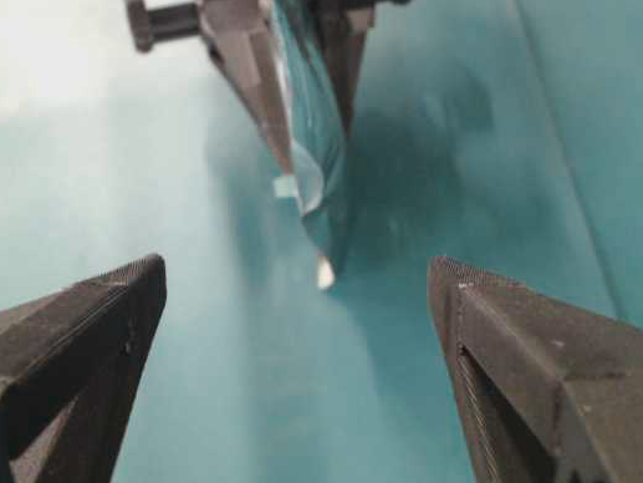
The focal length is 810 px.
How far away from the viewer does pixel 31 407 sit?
98 millimetres

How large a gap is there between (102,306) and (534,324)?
0.206ft

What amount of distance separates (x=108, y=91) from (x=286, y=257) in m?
0.15

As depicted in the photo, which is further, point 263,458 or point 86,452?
point 263,458

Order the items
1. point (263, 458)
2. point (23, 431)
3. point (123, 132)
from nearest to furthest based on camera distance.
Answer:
point (23, 431) < point (263, 458) < point (123, 132)

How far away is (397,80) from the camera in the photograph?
1.490 ft

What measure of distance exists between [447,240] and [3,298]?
0.23 m

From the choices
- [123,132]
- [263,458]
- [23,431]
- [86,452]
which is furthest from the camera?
[123,132]

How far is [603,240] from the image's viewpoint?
1.352ft

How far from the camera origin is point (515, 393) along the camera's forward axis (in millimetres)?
104

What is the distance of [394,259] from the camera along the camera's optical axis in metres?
0.41

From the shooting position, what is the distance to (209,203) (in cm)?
43.1

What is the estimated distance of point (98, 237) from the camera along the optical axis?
0.43 m

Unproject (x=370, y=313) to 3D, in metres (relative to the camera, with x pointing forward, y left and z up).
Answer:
(0.404, -0.024, -0.036)

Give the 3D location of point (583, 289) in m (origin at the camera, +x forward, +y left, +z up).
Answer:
(0.403, -0.130, -0.024)

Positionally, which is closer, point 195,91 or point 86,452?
point 86,452

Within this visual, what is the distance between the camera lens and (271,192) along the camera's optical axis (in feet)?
1.42

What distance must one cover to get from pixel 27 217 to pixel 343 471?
0.21 metres

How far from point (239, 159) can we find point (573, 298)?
0.19m

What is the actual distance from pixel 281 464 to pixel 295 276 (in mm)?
94

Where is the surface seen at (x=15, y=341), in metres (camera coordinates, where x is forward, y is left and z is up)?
(0.104, 0.040, -0.013)

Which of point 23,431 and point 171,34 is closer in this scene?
point 23,431

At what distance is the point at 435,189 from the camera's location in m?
0.43
